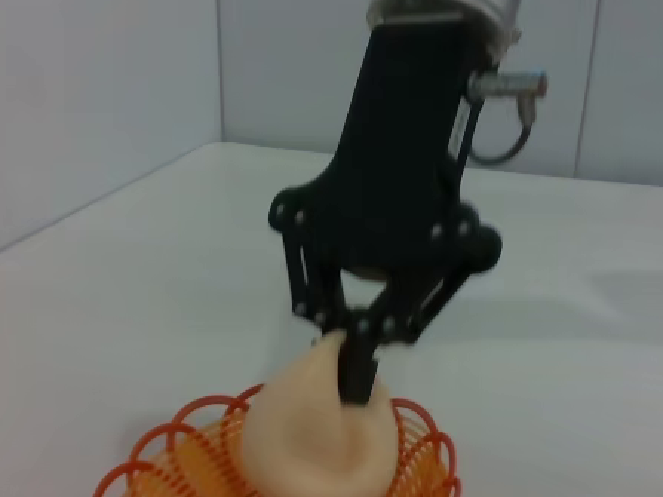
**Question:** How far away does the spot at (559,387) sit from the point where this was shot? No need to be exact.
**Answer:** 52 cm

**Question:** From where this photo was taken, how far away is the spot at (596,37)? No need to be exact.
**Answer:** 86 cm

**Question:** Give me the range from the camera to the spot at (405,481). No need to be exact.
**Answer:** 40 cm

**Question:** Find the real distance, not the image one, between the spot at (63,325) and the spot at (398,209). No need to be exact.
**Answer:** 31 cm

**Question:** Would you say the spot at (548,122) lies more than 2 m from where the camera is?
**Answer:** no

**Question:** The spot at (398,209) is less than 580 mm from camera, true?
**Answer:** yes

